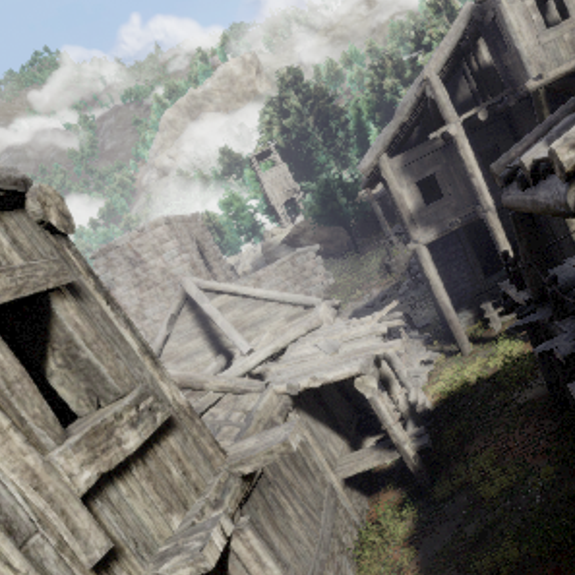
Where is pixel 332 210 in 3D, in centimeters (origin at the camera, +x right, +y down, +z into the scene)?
(421, -649, 5356)

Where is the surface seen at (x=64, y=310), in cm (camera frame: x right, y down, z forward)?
(-152, 19, 485)

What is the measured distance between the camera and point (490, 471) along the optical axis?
13299 mm

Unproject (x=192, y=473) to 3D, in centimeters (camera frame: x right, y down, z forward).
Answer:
(-71, 150, 512)

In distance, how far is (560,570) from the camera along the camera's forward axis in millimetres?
9023

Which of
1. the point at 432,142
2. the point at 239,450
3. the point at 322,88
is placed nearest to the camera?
the point at 239,450

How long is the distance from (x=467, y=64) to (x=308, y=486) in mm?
16754

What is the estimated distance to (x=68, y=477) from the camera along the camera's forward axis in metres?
3.85

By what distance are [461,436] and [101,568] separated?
1426 centimetres

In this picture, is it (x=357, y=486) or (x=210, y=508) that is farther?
(x=357, y=486)

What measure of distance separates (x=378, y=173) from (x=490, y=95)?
5.12 meters

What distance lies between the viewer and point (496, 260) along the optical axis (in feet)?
85.8

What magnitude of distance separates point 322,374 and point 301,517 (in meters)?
3.61

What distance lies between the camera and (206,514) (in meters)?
4.80

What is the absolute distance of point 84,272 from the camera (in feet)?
17.7

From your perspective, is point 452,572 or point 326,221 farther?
point 326,221

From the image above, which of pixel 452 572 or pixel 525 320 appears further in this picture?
pixel 452 572

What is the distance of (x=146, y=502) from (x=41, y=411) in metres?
0.96

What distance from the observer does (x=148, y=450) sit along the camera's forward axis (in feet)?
15.7

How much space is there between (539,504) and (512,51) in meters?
12.3

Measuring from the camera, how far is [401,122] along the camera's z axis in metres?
21.5

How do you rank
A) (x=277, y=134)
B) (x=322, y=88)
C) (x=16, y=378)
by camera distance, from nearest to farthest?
(x=16, y=378) < (x=322, y=88) < (x=277, y=134)

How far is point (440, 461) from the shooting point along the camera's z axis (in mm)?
16148
